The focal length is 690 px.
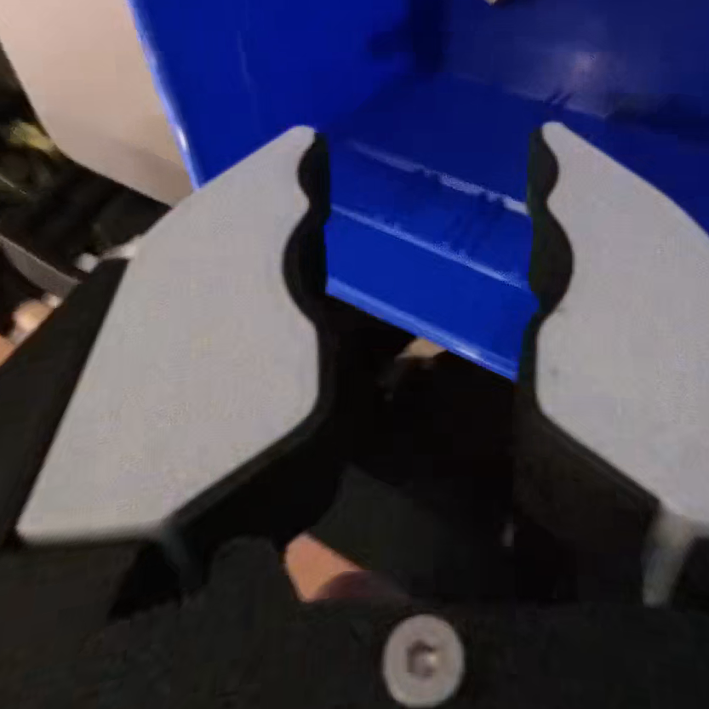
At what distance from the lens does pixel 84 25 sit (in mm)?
369

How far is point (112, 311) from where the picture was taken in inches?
3.52

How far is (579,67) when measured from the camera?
0.675ft

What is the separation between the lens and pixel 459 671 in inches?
2.20

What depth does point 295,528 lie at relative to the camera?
0.08m

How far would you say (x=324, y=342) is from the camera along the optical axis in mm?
83

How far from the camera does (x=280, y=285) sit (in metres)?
0.09

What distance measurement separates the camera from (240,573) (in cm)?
6.5

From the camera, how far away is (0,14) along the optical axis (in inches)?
16.25
